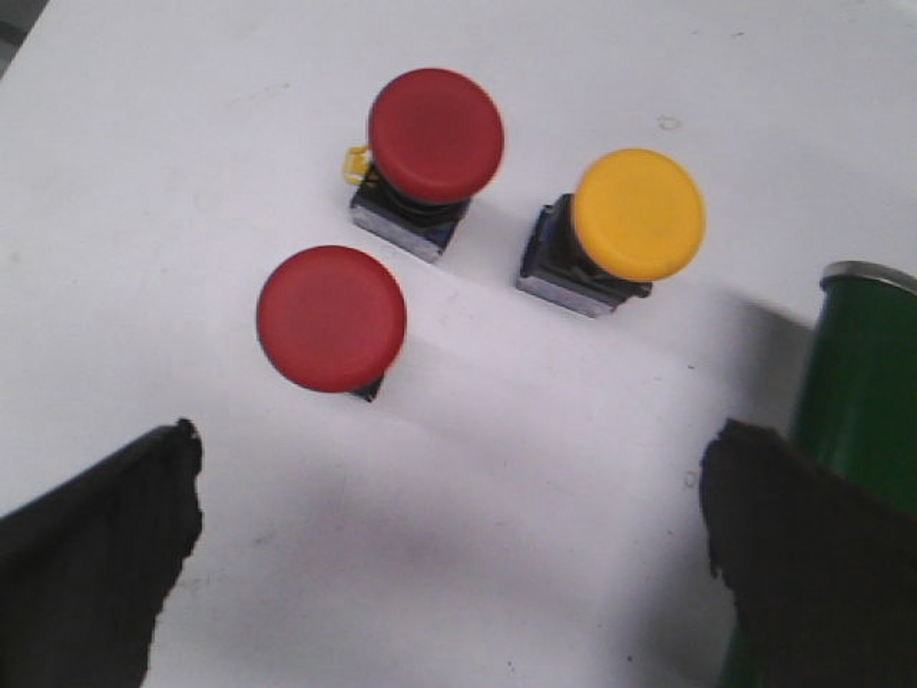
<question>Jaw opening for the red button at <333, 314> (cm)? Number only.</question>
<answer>3.8</answer>
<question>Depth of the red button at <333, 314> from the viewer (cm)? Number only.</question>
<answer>18.0</answer>
